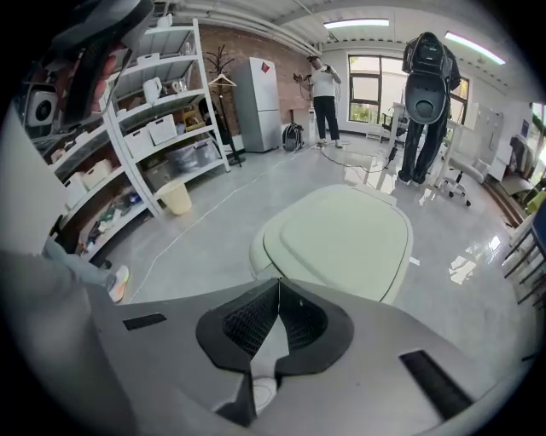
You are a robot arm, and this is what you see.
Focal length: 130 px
(1) Estimate the camera's range to the surface at [223, 148].
A: 3 feet
B: 15 feet
C: 8 feet
D: 5 feet
Solution: D
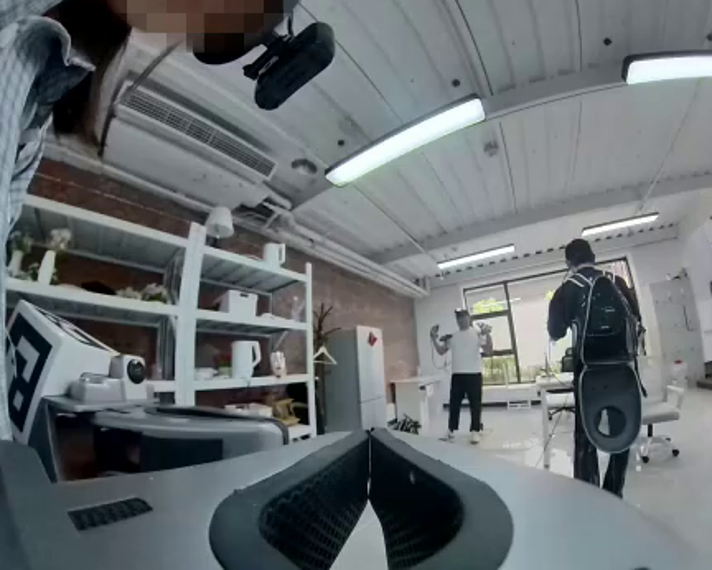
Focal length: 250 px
(2) Estimate the camera's range to the surface at [539, 424].
A: 5 feet
B: 9 feet
Solution: B
